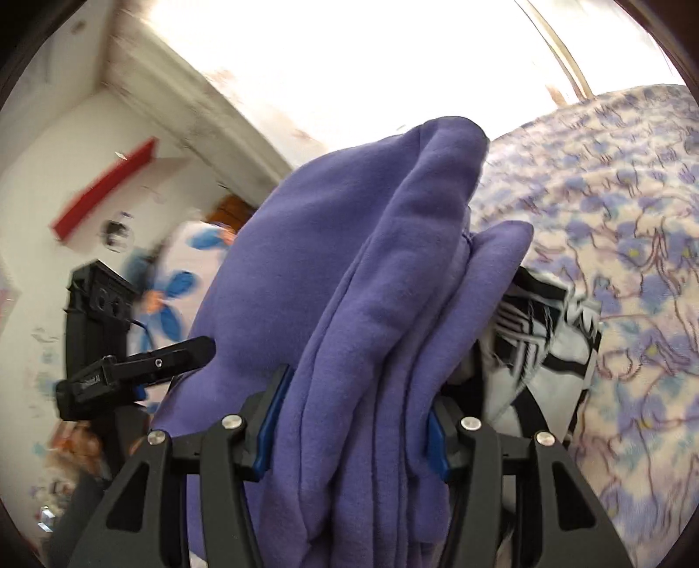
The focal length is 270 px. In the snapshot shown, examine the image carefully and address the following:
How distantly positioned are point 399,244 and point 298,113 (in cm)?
102.7

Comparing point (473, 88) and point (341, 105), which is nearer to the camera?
point (473, 88)

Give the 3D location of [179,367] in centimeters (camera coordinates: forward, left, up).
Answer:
(12.5, 9.6, -3.7)

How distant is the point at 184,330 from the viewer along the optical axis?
0.51m

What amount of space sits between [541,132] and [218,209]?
139.8cm

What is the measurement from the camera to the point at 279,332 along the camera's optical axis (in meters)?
0.12

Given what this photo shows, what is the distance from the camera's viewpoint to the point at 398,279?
0.09m

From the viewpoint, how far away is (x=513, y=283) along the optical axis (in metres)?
0.16

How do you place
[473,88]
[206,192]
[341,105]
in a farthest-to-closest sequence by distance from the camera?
[206,192], [341,105], [473,88]

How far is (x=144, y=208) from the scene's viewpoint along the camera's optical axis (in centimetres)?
99.9

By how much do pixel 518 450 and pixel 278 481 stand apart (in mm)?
78

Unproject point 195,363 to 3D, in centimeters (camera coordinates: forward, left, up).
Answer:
(13.1, 8.8, -3.6)

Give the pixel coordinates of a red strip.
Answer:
(105,192)

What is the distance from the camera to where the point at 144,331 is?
465 mm

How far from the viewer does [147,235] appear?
39.50 inches

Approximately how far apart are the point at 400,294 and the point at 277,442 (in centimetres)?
6.5

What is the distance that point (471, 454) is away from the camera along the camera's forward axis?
2.46 inches

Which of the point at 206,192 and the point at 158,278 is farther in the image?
the point at 206,192
